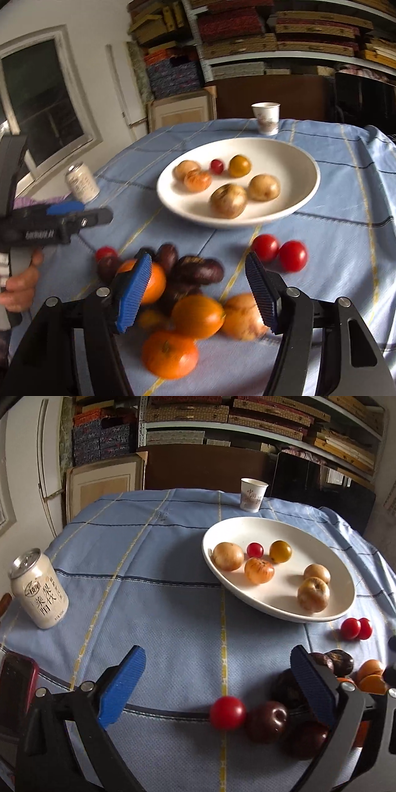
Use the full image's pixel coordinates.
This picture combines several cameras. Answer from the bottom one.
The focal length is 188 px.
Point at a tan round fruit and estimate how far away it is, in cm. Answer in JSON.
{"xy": [228, 556], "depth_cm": 24.5}
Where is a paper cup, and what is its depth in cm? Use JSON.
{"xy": [253, 495], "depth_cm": 42.1}
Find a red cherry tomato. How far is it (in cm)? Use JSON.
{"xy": [228, 712], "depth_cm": 12.5}
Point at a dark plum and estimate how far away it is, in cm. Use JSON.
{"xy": [266, 722], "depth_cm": 11.5}
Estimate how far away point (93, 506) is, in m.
0.405
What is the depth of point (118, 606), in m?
0.209
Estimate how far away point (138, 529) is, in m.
0.335
